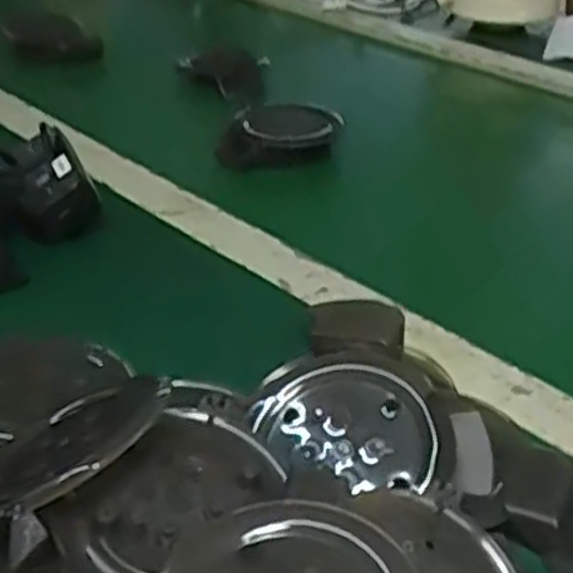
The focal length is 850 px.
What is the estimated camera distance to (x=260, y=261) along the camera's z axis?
54.1 cm

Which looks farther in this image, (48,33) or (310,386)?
(48,33)

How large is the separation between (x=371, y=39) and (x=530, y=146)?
216 mm

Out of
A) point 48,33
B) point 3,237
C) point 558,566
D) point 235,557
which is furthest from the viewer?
point 48,33

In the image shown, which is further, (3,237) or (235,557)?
(3,237)

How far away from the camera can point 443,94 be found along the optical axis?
0.947m

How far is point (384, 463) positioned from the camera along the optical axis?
0.339 metres

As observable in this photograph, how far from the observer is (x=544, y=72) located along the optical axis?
0.842 m

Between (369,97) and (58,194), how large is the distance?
501mm

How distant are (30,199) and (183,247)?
0.325 ft

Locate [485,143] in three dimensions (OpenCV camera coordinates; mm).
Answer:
(221, -157, 942)

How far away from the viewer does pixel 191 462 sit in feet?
1.084

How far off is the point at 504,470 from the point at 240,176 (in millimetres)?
394

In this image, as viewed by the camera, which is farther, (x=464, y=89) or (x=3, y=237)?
(x=464, y=89)

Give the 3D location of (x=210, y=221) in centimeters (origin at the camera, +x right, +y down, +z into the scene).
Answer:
(-5.1, -4.4, 58.6)

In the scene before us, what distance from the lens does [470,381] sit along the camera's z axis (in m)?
0.428

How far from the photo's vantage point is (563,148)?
85.9 cm

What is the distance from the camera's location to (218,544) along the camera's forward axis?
0.287m

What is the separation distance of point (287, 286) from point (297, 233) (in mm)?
226

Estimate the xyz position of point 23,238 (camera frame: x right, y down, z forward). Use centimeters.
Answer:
(-16.1, -2.9, 53.6)

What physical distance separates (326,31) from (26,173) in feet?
1.791

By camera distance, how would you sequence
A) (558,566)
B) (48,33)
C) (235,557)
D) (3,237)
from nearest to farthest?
(235,557) < (558,566) < (3,237) < (48,33)

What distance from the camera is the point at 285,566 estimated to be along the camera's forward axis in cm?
27.6
